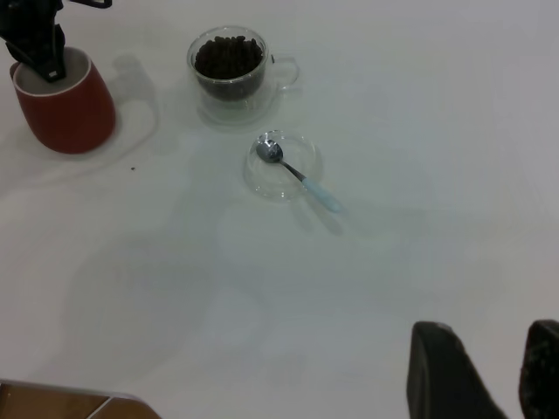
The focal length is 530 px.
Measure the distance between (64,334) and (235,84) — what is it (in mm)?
297

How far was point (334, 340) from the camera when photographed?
467mm

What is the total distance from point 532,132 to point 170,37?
1.454 feet

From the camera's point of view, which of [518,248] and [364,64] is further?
[364,64]

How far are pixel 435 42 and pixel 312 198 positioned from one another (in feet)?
0.873

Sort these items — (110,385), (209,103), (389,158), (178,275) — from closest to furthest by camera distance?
(110,385), (178,275), (389,158), (209,103)

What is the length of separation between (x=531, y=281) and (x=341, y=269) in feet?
0.556

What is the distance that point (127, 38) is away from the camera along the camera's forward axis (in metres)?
0.685

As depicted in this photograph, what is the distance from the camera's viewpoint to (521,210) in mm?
520

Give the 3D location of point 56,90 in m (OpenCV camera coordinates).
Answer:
(-0.227, -0.130, 0.554)

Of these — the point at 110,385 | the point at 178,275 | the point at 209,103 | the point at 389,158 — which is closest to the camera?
the point at 110,385

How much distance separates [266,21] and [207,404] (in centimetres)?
47.4

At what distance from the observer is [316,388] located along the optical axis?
0.447 m

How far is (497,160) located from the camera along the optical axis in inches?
21.73

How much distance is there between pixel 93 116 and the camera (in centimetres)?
57.6

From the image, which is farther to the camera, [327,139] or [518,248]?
[327,139]

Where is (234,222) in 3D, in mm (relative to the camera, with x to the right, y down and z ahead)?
(-42, 7, 536)

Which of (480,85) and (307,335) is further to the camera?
(480,85)

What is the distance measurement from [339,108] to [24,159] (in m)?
0.355

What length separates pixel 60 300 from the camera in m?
0.504

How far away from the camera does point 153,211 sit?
54.8 cm

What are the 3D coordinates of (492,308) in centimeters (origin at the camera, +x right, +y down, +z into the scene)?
(19.1, 8.2, 47.3)

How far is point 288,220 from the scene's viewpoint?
1.748 ft
